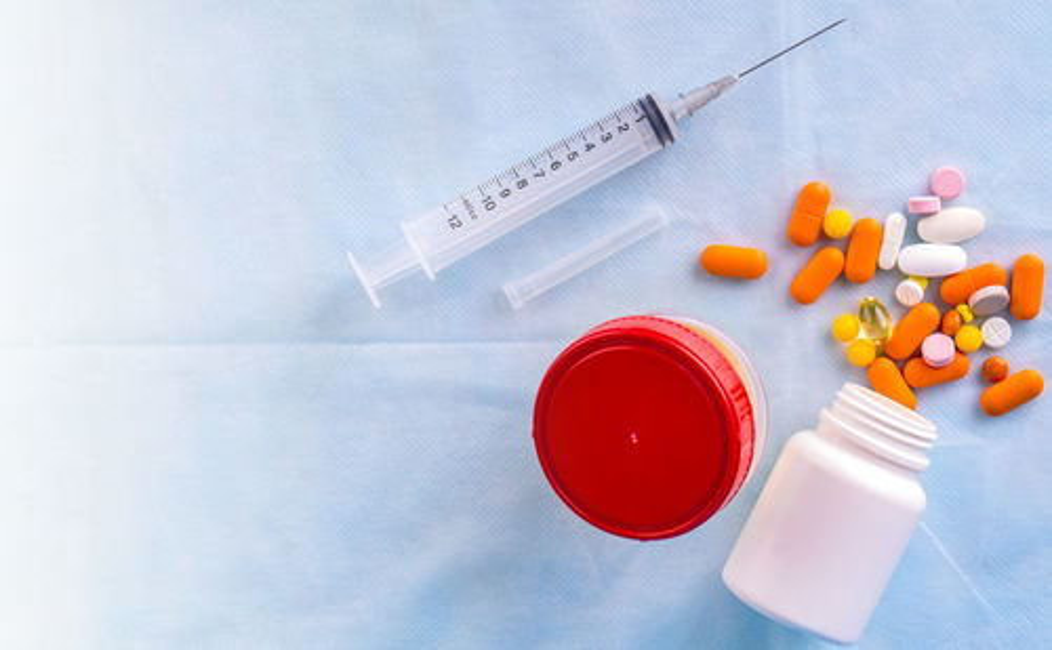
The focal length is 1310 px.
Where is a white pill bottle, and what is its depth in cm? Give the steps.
Position in the image: (834, 516)
Endpoints: (781, 621), (893, 402)
Span in pixels = sqrt((893 - 781)**2 + (621 - 402)**2) = 246 px
True span ~ 6.7 cm
Depth = focal length * true span / span in pixels = 1310 * 6.7 / 246 = 35.7 cm
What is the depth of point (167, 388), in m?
0.40
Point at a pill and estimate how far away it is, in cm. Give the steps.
Position in the image: (933, 259)
Endpoints: (899, 261), (966, 259)
Span in pixels = sqrt((966 - 899)**2 + (261 - 259)**2) = 67 px
True span ~ 1.9 cm
Depth = focal length * true span / span in pixels = 1310 * 1.9 / 67 = 37.1 cm
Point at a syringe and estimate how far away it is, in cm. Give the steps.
Position in the image: (537, 184)
Endpoints: (360, 276), (840, 19)
Span in pixels = sqrt((840 - 360)**2 + (276 - 19)**2) = 544 px
True span ~ 16.0 cm
Depth = focal length * true span / span in pixels = 1310 * 16.0 / 544 = 38.5 cm
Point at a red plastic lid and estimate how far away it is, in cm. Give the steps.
Position in the image: (644, 428)
Endpoints: (577, 341), (712, 514)
Span in pixels = sqrt((712 - 577)**2 + (514 - 341)**2) = 219 px
True span ~ 5.7 cm
Depth = focal length * true span / span in pixels = 1310 * 5.7 / 219 = 34.1 cm
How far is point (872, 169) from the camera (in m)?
0.38
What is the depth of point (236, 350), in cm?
40.0
